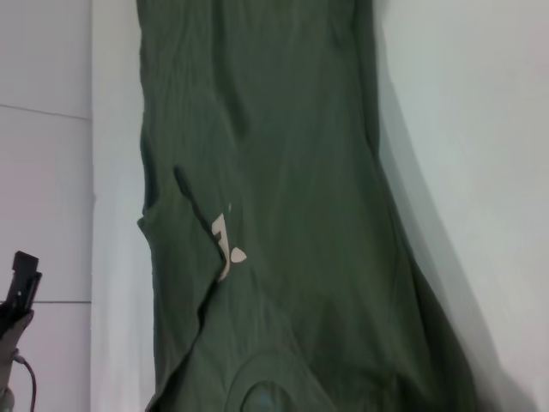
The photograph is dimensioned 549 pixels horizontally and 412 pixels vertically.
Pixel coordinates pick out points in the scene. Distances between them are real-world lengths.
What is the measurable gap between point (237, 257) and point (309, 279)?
112 millimetres

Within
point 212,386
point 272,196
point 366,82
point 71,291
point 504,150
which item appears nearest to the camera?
point 504,150

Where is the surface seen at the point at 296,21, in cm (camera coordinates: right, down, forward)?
(1.1, -12.8, 35.7)

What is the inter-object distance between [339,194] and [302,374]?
110 mm

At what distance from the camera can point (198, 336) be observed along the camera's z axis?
464 millimetres

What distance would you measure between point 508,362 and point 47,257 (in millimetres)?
932

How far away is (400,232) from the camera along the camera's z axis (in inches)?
10.46

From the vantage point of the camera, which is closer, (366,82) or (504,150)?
(504,150)

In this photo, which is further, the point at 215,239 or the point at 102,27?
the point at 102,27

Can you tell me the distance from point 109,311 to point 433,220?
0.682 meters

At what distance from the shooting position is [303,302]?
31.4 cm

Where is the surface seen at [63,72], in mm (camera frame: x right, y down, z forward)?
(-469, -297, 1142)

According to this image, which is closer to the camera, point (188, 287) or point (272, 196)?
point (272, 196)

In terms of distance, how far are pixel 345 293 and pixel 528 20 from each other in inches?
6.06

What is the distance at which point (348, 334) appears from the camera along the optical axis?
0.274 meters

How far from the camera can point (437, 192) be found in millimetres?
247

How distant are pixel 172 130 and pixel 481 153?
0.415 metres

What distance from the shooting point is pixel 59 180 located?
1.048 metres

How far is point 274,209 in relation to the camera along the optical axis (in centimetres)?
35.3

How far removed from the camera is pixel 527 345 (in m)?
0.205

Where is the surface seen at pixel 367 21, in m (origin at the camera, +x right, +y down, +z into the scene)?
(0.050, -0.106, 0.295)

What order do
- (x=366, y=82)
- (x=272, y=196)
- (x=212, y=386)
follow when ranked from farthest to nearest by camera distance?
1. (x=212, y=386)
2. (x=272, y=196)
3. (x=366, y=82)

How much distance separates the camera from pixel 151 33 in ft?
2.304
